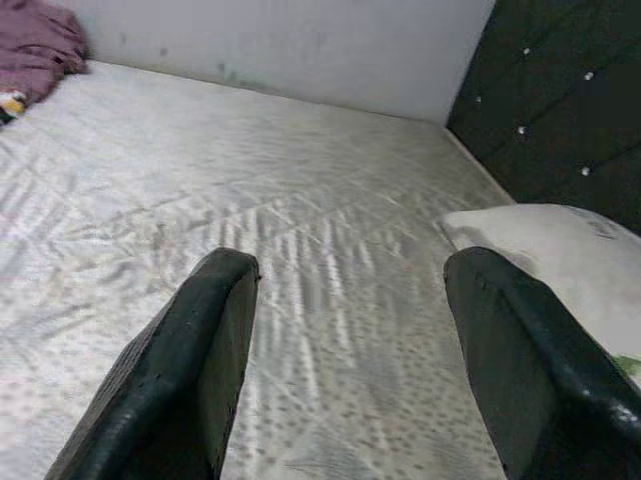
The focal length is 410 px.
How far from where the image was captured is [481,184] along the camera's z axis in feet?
3.796

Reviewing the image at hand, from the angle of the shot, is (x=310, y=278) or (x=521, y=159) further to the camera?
(x=521, y=159)

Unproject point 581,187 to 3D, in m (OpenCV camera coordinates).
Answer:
(0.577, -0.108, 0.906)

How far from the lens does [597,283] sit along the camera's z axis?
592mm

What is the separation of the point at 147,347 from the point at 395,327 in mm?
595

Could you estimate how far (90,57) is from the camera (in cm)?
125.6

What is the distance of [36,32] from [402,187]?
1.049m

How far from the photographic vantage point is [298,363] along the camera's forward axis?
0.535 m

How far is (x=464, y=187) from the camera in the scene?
111.1cm

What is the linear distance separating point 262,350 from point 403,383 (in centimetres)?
19.3

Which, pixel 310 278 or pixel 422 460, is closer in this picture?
pixel 422 460

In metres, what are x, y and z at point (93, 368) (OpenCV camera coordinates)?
(-0.261, 0.152, 0.468)

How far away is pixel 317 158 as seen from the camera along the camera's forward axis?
1.054 meters

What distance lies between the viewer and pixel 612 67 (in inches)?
34.28

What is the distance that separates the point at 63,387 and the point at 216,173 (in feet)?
1.742

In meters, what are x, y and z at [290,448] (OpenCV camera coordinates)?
(-0.033, 0.232, 0.444)

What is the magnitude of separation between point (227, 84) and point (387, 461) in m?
1.240

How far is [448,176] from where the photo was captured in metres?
1.149

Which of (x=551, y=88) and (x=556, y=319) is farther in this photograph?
(x=551, y=88)

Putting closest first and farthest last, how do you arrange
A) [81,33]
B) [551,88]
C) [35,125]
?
[35,125], [551,88], [81,33]

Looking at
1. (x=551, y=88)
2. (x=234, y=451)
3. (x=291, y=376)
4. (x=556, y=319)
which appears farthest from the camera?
(x=551, y=88)

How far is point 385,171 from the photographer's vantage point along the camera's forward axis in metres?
1.079

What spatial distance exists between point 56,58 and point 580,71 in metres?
1.311
